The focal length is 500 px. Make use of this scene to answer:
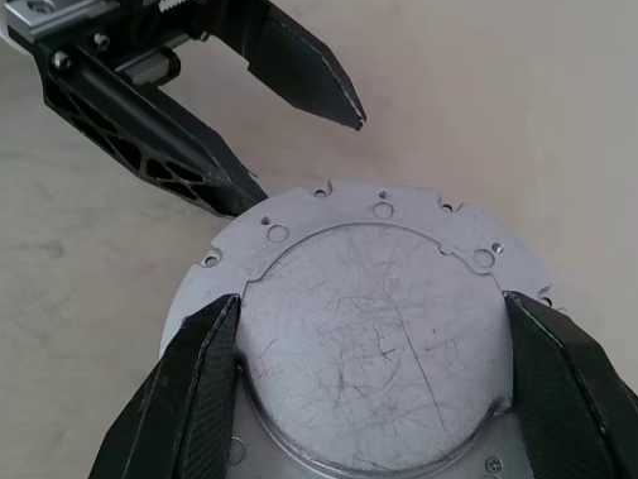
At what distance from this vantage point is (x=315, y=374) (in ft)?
0.310

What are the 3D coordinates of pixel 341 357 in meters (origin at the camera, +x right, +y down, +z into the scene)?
(0.004, 0.023, 0.096)

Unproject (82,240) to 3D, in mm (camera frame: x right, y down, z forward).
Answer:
(-90, 0, 190)

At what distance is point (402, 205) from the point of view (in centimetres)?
11.7

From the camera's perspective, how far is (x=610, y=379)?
0.242 ft

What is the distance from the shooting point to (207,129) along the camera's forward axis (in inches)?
5.46

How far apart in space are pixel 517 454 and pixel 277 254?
0.198ft

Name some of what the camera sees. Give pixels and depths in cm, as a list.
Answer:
- round metal lid (373, 351): 9.7 cm

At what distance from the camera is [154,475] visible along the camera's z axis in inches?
2.46

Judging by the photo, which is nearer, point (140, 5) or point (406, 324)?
point (406, 324)

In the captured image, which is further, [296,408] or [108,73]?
[108,73]

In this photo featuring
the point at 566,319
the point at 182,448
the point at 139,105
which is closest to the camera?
the point at 182,448

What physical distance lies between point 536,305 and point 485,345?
0.042 ft

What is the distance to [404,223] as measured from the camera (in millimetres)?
114

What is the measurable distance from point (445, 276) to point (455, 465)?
3.7 cm

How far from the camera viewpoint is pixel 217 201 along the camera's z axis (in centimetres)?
14.1

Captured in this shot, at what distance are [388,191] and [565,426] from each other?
0.206 feet

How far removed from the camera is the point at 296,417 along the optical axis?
0.297 ft
